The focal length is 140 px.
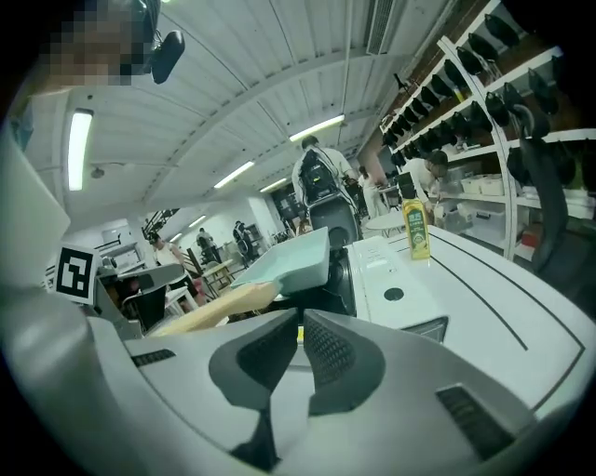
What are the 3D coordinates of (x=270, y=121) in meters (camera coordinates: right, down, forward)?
(-0.625, -2.461, 2.415)

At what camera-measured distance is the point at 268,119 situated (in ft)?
7.64

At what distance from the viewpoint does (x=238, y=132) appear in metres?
2.34

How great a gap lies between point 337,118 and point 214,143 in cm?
262.8

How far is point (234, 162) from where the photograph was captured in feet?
11.25

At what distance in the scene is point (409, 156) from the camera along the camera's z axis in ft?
5.72

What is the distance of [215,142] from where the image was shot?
2.28m

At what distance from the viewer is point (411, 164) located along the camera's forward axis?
4.177 ft

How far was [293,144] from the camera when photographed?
352.2 centimetres

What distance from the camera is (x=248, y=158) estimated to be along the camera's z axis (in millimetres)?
3597

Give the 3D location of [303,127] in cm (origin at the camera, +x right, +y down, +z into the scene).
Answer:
(7.2, -287.0, 309.3)

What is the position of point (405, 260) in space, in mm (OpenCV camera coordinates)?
(314, 67, 360)

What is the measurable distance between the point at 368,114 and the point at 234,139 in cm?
351.4

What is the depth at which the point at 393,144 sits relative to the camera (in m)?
2.10
